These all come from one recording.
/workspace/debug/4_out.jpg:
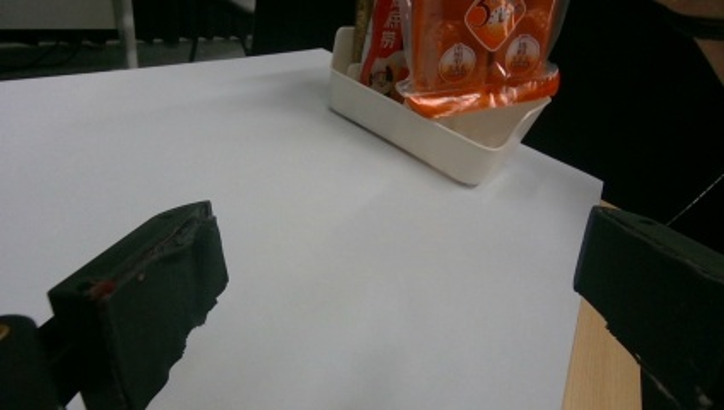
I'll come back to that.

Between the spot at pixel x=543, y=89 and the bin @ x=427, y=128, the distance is 0.126 m.
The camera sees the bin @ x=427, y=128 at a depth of 0.382 m.
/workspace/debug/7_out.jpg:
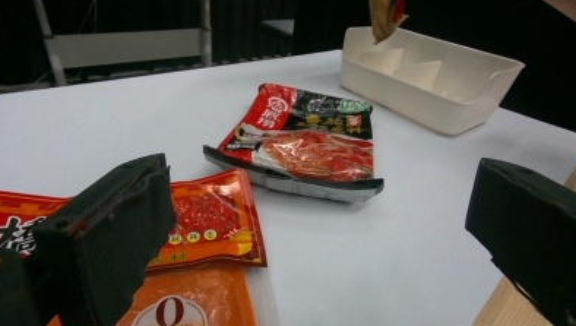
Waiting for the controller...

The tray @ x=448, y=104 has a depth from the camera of 0.395 m.
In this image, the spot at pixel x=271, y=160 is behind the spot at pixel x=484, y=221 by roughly 0.179 m.
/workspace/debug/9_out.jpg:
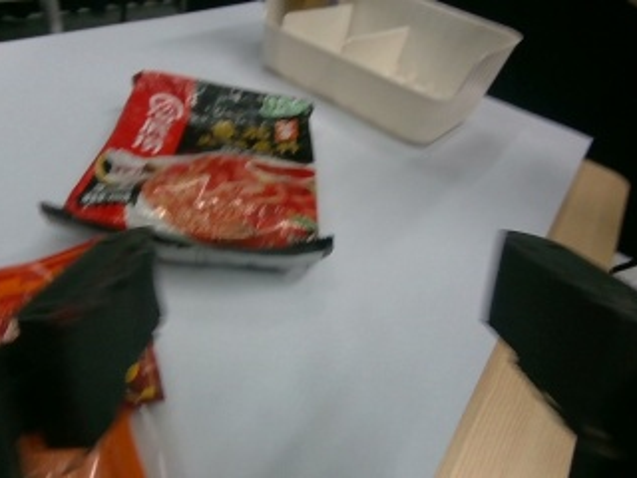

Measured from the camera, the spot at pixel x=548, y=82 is 0.665 m away.
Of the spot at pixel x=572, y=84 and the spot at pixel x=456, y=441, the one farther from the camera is the spot at pixel x=572, y=84.
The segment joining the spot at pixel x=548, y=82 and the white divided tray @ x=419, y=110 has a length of 0.389 m.
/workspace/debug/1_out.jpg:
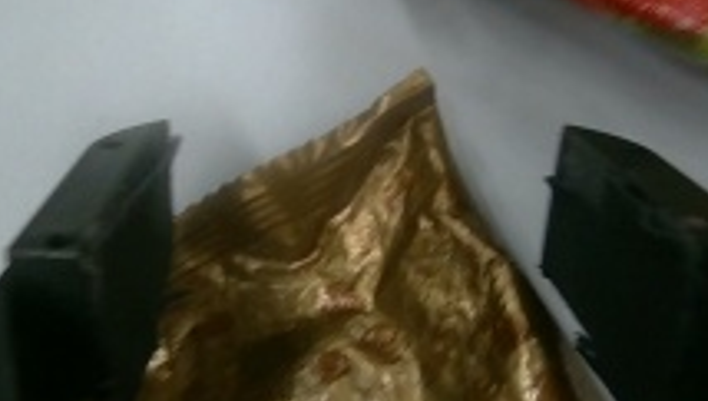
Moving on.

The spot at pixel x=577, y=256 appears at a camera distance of 0.092 m.
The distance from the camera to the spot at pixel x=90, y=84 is 0.123 m.
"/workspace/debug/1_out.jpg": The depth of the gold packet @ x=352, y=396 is 0.093 m.
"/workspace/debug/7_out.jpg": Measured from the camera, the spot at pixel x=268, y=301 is 0.196 m away.
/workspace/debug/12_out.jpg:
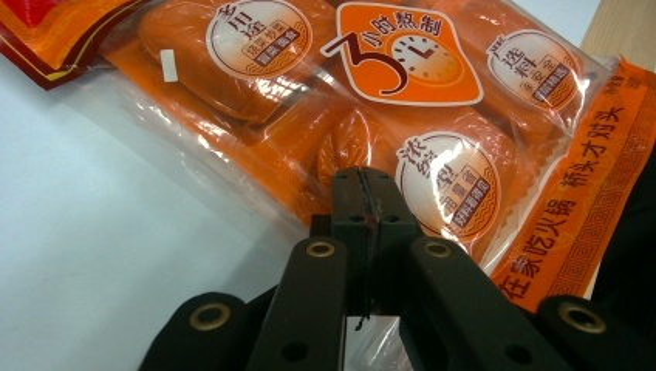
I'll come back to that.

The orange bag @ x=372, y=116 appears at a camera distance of 0.113 m.
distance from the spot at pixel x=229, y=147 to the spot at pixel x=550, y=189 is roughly 0.120 m
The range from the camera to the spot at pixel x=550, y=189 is 0.129 m.
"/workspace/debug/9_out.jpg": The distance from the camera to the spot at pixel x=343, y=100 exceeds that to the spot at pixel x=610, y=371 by 0.366 m.
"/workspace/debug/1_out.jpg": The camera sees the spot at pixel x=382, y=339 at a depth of 0.095 m.
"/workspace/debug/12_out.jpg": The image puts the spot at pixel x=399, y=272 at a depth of 0.077 m.
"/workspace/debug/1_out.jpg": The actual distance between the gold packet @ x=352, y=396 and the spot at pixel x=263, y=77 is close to 0.057 m.
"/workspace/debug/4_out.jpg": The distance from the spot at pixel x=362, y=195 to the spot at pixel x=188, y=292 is 0.260 m.
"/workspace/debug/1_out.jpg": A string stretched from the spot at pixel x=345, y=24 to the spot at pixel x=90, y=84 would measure 0.047 m.
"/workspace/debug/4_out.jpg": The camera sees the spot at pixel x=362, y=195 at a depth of 0.331 m.
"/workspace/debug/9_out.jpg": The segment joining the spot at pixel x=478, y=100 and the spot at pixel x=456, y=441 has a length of 0.358 m.
